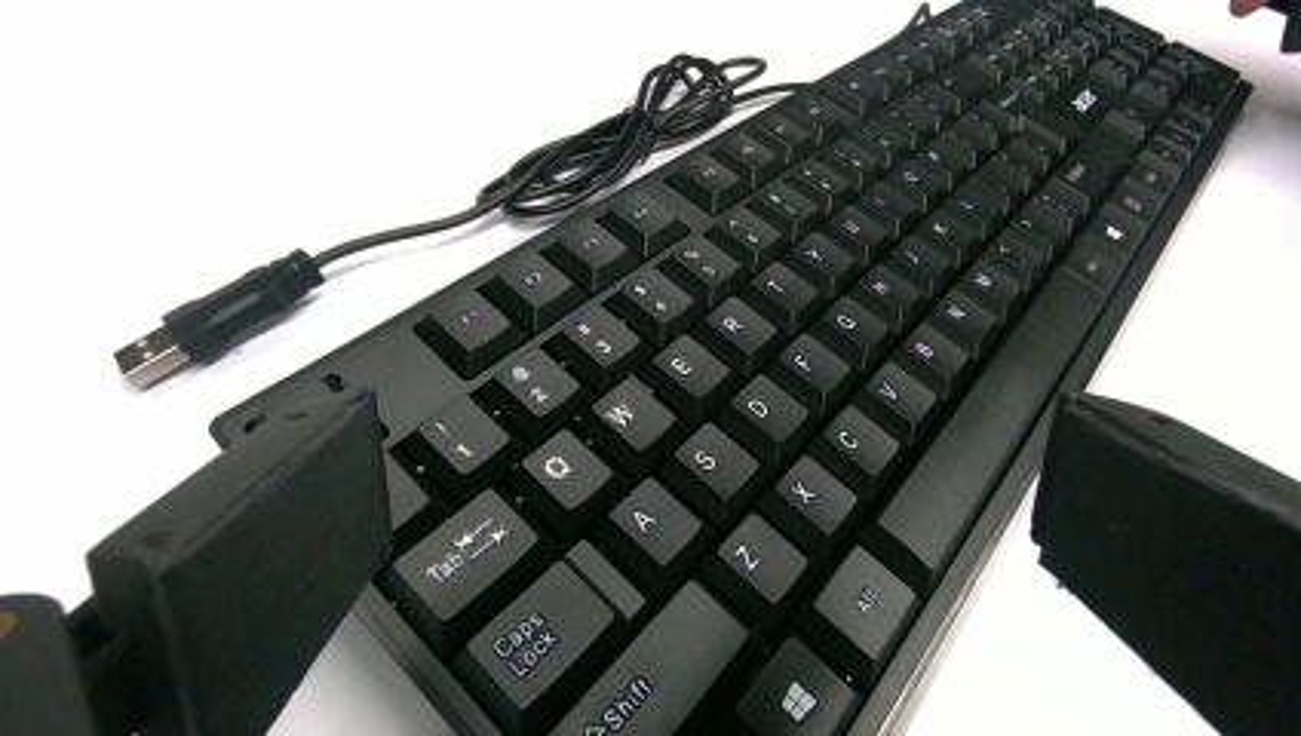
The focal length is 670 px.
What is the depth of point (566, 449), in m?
0.132
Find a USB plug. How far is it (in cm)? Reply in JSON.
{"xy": [210, 323], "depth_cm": 15.0}
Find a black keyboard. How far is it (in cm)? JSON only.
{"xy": [716, 403], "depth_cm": 15.0}
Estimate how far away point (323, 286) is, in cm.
17.3
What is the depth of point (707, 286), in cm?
16.6
